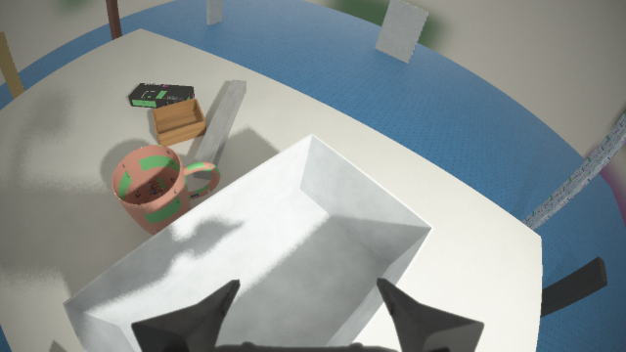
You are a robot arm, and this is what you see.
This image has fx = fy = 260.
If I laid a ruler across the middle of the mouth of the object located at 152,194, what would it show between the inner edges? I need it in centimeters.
8 centimeters
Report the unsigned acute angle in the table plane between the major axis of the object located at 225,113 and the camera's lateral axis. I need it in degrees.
89°
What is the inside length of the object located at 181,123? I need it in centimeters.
8 centimeters
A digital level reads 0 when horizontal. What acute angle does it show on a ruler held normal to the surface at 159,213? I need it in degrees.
2°
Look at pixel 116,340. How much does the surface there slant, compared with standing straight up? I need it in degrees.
0°
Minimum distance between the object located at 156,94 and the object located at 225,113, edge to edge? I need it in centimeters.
7 centimeters
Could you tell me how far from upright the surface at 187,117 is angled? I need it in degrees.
89°
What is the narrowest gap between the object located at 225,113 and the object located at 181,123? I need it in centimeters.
1 centimeter
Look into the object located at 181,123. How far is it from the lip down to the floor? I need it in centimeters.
2 centimeters
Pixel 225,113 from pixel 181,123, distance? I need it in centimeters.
8 centimeters
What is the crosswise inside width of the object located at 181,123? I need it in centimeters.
7 centimeters
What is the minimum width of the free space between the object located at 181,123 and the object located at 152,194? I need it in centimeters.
8 centimeters
